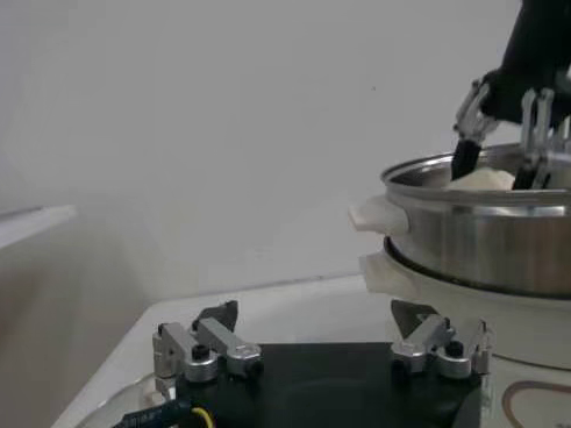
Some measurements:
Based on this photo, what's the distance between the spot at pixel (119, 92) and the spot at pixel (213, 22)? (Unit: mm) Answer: The real-world distance between the spot at pixel (119, 92) and the spot at pixel (213, 22) is approximately 194 millimeters.
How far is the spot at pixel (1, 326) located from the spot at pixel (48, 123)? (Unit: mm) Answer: The estimated distance from the spot at pixel (48, 123) to the spot at pixel (1, 326) is 406 millimeters.
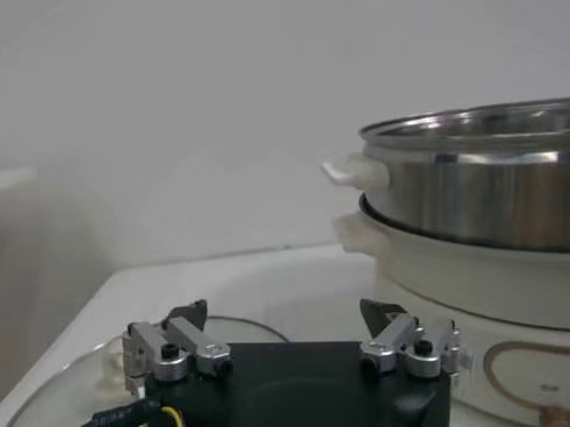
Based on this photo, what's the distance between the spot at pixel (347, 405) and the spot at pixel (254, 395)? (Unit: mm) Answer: The real-world distance between the spot at pixel (347, 405) and the spot at pixel (254, 395) is approximately 34 millimeters.
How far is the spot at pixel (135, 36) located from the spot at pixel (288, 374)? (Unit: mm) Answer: The estimated distance from the spot at pixel (288, 374) to the spot at pixel (135, 36) is 599 millimeters.
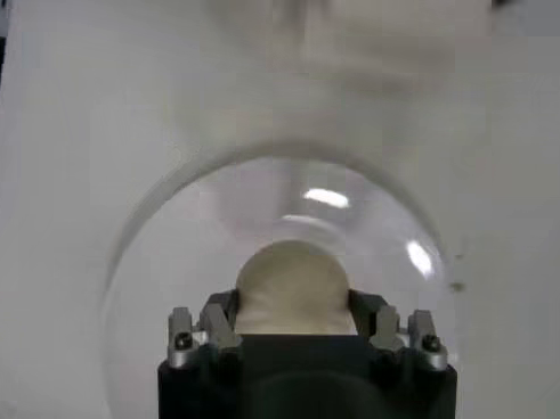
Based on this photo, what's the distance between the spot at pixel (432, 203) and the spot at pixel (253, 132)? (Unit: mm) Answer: The real-world distance between the spot at pixel (432, 203) and the spot at pixel (253, 132) is approximately 199 millimeters.
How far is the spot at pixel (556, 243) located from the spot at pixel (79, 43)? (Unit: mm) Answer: The estimated distance from the spot at pixel (79, 43) to the spot at pixel (556, 243) is 532 millimeters.
